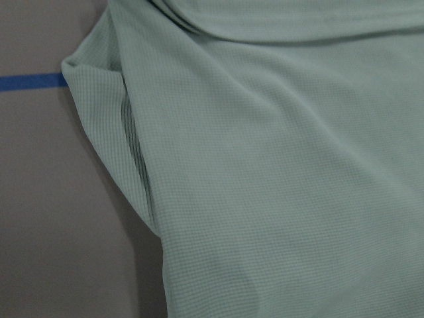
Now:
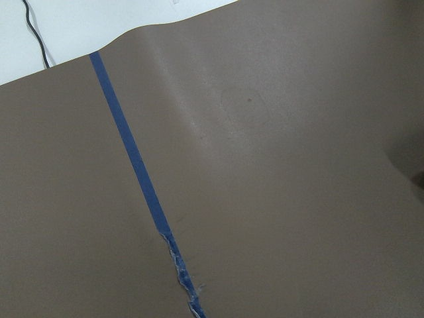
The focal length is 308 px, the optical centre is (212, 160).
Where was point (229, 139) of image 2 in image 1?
out of view
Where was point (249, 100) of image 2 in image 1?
out of view
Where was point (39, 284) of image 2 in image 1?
out of view
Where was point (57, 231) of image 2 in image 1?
out of view
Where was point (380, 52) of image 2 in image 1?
out of view
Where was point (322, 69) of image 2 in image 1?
out of view
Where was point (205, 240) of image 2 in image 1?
out of view
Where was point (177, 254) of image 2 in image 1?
out of view
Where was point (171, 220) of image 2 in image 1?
out of view
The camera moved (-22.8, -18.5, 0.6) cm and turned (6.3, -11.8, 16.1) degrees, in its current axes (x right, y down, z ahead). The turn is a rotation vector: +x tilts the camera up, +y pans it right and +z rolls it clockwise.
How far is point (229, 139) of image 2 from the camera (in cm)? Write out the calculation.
Match in image 1: out of view, so can't triangulate
Depth by eye ≈ 28.5 cm
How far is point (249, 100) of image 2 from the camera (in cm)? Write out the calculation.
Match in image 1: out of view, so can't triangulate
Depth by eye ≈ 29.9 cm
